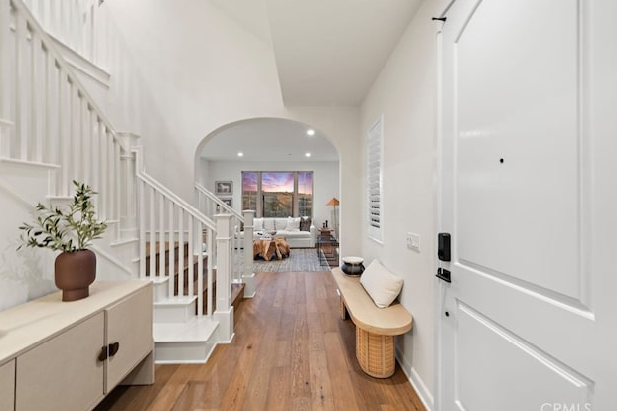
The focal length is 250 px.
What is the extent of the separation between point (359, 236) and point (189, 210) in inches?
81.0

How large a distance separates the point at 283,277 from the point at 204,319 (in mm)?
2197

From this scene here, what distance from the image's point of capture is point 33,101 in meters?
1.50

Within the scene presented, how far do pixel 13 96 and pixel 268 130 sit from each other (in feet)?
13.3

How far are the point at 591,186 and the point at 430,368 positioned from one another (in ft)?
4.43

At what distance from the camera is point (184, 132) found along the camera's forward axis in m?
3.25

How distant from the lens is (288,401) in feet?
5.29

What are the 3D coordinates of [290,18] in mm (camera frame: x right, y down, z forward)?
(-126, -1306, 1745)

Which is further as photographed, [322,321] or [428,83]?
[322,321]

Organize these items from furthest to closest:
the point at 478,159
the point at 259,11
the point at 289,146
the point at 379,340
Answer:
the point at 289,146 > the point at 259,11 > the point at 379,340 > the point at 478,159

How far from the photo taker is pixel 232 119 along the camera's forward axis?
3.26 m

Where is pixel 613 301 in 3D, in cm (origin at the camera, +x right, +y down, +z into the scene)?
(78, 24, 64)

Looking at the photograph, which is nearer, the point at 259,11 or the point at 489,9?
the point at 489,9

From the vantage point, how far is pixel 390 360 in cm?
184

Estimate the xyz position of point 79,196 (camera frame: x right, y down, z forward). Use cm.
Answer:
(-135, -6, 147)

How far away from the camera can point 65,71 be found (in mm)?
1713

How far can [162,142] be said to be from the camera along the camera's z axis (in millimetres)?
3222

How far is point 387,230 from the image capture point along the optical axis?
2.23m

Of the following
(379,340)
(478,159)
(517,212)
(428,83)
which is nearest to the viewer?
(517,212)

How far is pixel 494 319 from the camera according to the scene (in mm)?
1012

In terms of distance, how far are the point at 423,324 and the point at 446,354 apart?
262mm

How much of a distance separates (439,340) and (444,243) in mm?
562
